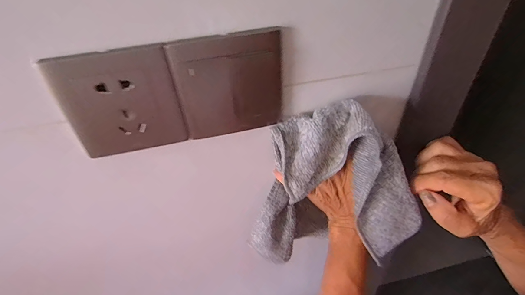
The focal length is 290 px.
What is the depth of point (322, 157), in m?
0.254
